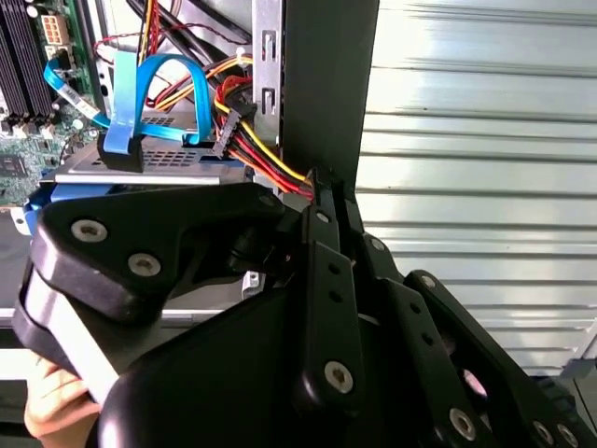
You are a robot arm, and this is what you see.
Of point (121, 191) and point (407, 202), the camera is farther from point (407, 202).
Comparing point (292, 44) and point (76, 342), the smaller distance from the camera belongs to point (76, 342).
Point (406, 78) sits 318 millimeters from the camera.
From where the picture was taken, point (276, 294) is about 90 millimeters away.
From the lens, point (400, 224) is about 397 millimeters away.
